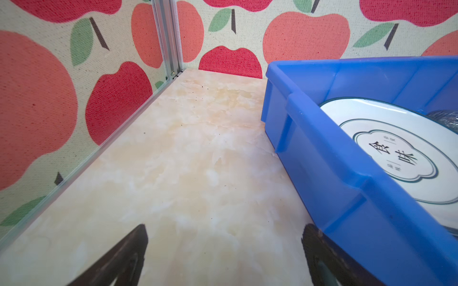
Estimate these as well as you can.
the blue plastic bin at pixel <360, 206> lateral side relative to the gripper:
right
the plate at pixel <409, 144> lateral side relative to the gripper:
right
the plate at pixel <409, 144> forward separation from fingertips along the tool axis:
112 mm
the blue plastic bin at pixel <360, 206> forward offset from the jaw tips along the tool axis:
13 mm
